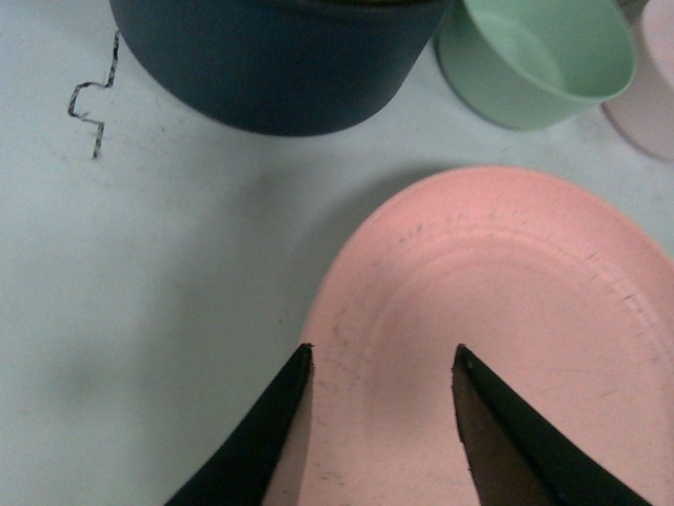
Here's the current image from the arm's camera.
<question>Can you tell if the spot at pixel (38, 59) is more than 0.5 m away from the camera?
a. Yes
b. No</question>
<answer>b</answer>
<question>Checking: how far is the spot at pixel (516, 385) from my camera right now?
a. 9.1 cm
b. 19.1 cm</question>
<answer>b</answer>
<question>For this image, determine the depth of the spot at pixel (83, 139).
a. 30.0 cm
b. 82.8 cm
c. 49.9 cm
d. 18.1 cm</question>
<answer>d</answer>
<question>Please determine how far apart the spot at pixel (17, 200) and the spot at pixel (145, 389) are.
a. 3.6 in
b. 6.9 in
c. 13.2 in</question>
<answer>a</answer>
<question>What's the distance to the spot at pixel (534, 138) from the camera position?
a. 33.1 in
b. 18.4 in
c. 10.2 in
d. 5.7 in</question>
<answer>c</answer>
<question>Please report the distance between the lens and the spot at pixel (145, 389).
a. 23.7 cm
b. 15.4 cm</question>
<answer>b</answer>
